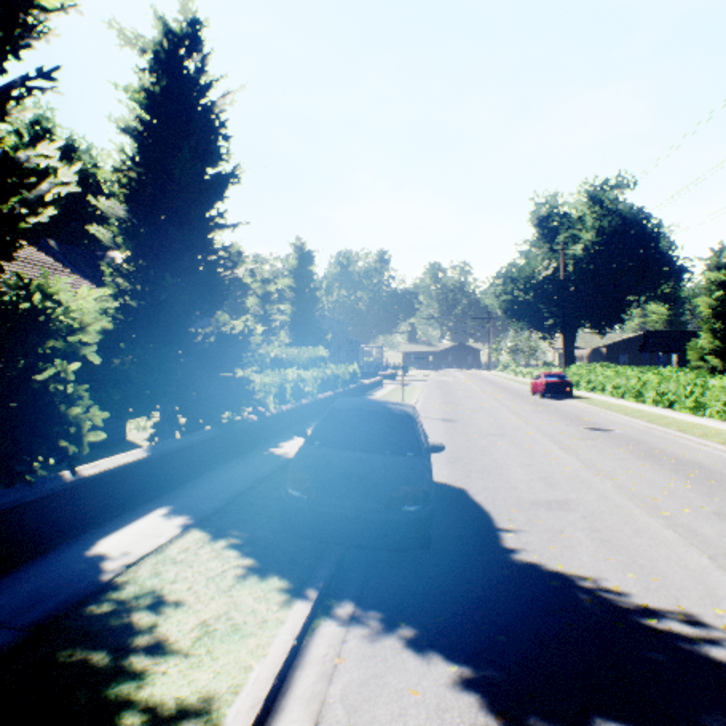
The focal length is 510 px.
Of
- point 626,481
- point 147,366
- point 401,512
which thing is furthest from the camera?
point 626,481

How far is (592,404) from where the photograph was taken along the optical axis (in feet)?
92.6

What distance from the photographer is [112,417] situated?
11264 mm

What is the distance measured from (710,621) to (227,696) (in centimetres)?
441

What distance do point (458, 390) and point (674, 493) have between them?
30654mm

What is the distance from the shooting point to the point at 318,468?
21.2 ft

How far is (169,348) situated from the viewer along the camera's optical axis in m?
11.6

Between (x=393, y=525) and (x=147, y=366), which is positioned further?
(x=147, y=366)

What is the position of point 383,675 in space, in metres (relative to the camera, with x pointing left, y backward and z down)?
(-0.14, -4.08, 2.35)

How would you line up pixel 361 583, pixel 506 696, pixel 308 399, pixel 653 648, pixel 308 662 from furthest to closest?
pixel 308 399, pixel 361 583, pixel 653 648, pixel 308 662, pixel 506 696

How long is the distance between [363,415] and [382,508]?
2.06 meters

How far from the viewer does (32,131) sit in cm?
5217

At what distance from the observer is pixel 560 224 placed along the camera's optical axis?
64.8 metres

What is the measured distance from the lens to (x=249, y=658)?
4006 mm

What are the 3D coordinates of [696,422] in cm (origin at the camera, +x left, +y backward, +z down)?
(-1284, -2098, 221)

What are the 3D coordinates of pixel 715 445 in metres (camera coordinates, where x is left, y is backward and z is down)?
(-9.82, -15.27, 2.27)

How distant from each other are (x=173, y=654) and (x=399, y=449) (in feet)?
12.8

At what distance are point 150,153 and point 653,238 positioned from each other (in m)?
66.5

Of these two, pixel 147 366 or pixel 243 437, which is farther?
pixel 243 437

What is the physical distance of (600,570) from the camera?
20.5 feet

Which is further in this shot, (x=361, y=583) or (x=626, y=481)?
(x=626, y=481)

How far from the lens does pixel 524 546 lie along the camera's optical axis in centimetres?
692

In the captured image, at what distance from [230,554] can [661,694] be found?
4.17 meters
